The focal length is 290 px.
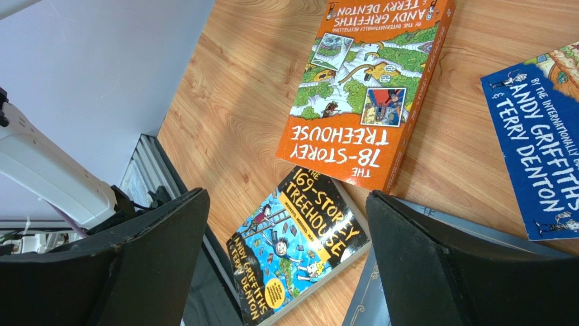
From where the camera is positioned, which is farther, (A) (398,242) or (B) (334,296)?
(B) (334,296)

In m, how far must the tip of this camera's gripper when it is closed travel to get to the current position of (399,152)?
0.168

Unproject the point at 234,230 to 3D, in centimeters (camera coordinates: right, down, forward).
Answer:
(-7.9, 10.6, 45.3)

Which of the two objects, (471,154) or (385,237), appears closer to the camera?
(385,237)

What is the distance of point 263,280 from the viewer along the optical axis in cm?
36.0

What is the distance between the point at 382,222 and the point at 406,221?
2.5cm

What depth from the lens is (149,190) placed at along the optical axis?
65.3 centimetres

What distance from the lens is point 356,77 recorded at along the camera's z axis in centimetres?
30.3

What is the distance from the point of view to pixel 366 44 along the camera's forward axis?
0.304 meters

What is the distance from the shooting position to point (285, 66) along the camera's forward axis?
0.433 metres

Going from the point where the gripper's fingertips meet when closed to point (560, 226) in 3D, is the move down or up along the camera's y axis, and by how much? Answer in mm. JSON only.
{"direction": "down", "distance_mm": 24}

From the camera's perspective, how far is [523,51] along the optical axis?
23.9 cm

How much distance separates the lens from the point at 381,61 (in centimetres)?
29.2

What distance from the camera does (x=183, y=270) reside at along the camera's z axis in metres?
0.120

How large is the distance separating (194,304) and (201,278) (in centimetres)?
4.5

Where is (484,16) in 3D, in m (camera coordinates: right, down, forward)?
(0.181, -0.133, 0.263)

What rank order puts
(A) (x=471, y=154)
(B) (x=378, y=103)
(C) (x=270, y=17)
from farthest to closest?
(C) (x=270, y=17) > (B) (x=378, y=103) > (A) (x=471, y=154)

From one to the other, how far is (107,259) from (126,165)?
2.707 feet

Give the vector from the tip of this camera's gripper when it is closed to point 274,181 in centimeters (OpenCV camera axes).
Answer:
(-1.5, 1.0, 26.2)

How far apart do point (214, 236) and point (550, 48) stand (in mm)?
469

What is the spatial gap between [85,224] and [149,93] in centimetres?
38.7

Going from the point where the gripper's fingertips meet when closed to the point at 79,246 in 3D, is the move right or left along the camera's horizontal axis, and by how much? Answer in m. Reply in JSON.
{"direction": "left", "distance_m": 0.054}

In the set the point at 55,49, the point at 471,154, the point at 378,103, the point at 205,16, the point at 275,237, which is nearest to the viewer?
the point at 471,154

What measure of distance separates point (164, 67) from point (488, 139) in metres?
0.678

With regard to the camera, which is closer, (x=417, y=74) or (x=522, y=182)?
(x=522, y=182)

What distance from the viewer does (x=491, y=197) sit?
9.37 inches

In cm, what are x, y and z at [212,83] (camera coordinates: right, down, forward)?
(-14.3, -15.4, 57.0)
